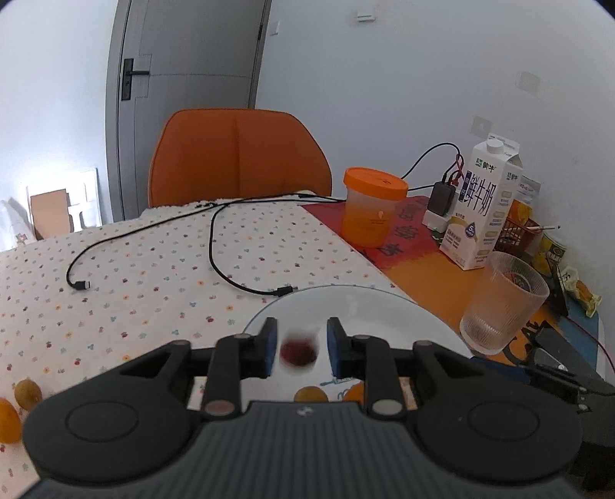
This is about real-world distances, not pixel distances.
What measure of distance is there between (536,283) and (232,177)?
67.7 centimetres

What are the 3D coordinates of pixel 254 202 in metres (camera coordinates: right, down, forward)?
(-0.096, -0.102, 0.529)

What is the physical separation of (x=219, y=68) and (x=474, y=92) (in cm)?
134.8

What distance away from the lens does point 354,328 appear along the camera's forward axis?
10.65 inches

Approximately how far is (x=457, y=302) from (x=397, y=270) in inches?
4.09

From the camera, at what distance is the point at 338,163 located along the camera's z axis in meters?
1.134

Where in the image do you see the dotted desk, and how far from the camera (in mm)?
(153,268), 317 mm

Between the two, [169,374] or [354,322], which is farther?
[354,322]

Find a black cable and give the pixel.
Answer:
(211, 252)

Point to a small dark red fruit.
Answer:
[299,351]

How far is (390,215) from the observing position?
432 millimetres

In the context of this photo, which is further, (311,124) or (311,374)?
(311,124)

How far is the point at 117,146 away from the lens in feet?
3.990

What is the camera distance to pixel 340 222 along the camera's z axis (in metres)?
0.510

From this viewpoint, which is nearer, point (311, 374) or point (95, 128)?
point (311, 374)

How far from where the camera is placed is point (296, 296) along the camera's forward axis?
0.859 feet

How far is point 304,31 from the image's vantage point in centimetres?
107.0

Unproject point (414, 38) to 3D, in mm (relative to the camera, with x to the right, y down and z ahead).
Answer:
(359, -719, 686)

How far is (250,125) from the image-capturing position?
69.2 centimetres

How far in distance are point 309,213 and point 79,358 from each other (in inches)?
16.71
